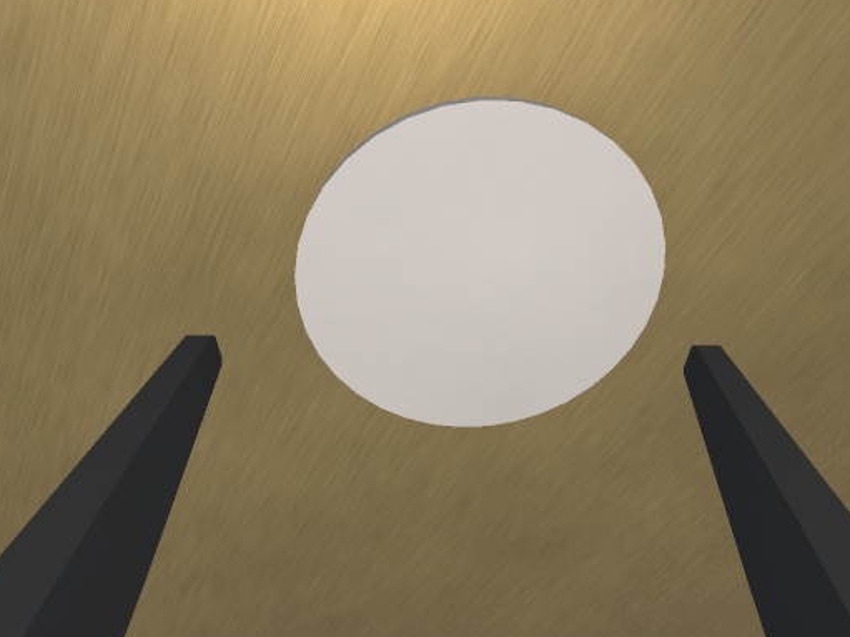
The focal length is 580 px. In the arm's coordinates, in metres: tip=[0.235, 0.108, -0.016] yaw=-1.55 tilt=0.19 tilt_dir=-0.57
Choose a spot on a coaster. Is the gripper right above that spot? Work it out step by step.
Coaster: at (479, 261)
Going straight down, the gripper lands at: (445, 302)
Gap right in the image ≈ 0.008 m
Gap up in the image ≈ 0.011 m
Image right, in the arm's axes = (cos(yaw), sin(yaw)) = (cos(-1.55), sin(-1.55)) = (0.021, -1.000)
Image up, in the arm's axes = (-sin(yaw), cos(yaw)) = (1.000, 0.021)
Move = gap right × image right + gap up × image up = 0.008 × (0.021, -1.000) + 0.011 × (1.000, 0.021) = (0.011, -0.008) m
Target = tip + move = (0.235, 0.108) + (0.011, -0.008) = (0.246, 0.100) m
Length of the move = √(0.011² + (-0.008)²) = 0.014 m
Lined up (within 0.02 m)? 0.014 < 0.02, so yes
